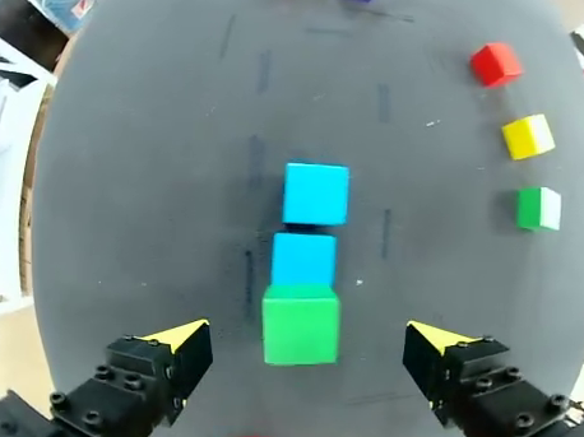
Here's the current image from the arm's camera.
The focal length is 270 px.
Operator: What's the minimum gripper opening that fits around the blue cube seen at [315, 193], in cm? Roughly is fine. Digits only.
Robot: 3
